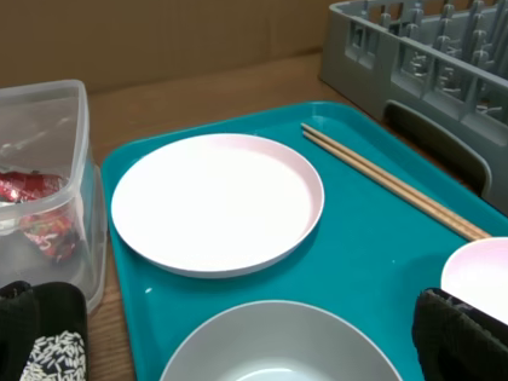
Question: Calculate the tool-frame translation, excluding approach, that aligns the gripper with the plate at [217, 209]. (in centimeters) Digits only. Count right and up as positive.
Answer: -0.9, -12.1

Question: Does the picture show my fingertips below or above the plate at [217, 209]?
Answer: below

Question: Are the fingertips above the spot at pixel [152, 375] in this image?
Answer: yes

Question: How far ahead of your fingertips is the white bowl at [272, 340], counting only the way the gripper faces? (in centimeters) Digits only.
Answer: 9.0

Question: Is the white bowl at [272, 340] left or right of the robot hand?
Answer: right

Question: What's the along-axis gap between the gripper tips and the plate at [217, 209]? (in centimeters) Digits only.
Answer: 23.1

